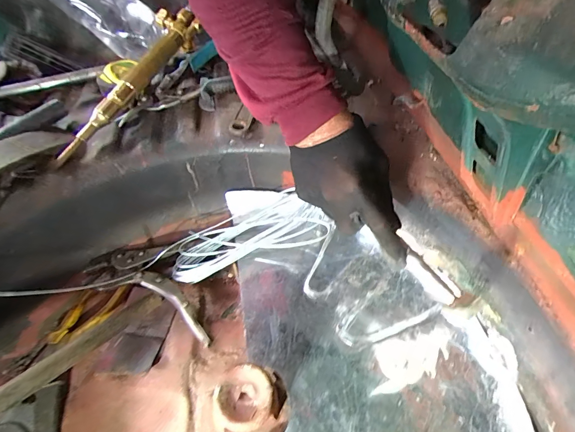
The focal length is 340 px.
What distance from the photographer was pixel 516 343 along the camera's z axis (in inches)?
12.99

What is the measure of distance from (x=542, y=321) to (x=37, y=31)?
2.519 ft

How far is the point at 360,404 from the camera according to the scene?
33.9 cm

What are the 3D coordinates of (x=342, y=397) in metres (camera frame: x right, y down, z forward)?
(0.056, 0.185, 0.342)

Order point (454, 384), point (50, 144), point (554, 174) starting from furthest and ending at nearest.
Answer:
point (50, 144)
point (454, 384)
point (554, 174)

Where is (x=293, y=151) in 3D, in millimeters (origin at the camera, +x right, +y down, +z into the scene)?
(6, -70, 368)

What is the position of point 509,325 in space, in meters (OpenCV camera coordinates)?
(0.221, 0.109, 0.335)

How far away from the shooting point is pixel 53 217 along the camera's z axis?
1.388ft

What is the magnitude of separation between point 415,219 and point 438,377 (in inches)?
6.87

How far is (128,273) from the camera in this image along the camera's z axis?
1.503 ft

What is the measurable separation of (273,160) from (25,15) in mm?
448

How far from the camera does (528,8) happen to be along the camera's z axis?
0.431 feet

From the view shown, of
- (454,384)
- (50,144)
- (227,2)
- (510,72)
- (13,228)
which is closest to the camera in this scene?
(510,72)

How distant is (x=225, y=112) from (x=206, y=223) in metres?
0.17

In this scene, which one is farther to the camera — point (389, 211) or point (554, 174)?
point (389, 211)

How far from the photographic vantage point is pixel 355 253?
46.0 centimetres

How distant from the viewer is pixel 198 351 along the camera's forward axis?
385 mm

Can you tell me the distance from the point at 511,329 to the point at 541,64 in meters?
0.30

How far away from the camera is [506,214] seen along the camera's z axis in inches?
10.83

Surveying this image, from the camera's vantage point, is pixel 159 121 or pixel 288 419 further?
pixel 159 121

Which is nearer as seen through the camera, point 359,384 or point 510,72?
point 510,72

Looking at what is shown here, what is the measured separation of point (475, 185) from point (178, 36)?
0.47 metres

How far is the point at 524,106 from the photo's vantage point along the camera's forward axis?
13.0 centimetres
